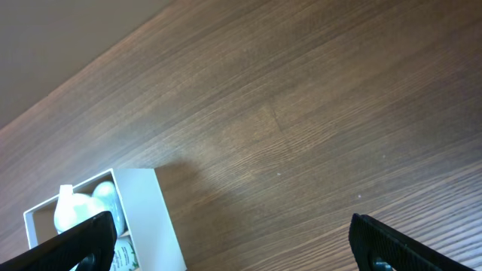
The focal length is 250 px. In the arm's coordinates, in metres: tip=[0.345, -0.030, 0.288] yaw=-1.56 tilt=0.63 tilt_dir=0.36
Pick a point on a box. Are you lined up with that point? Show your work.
Box: pixel (149, 225)
Where the gripper would land if lowered vertically: (287, 186)
Gap right in the image ~ -0.206 m
Gap up in the image ~ -0.060 m
Image right, in the arm's axes = (cos(yaw), sin(yaw)) = (cos(-1.56), sin(-1.56)) = (0.011, -1.000)
Image up, in the arm's axes = (-sin(yaw), cos(yaw)) = (1.000, 0.011)
Move = gap right * image right + gap up * image up = -0.206 * (0.011, -1.000) + (-0.060) * (1.000, 0.011) = (-0.062, 0.205) m
Target = tip + move = (0.345, -0.030) + (-0.062, 0.205) = (0.283, 0.175) m
Length of the move = sqrt((-0.062)**2 + 0.205**2) = 0.214 m
Lined up (within 0.02 m)? 0.214 >= 0.02, so no
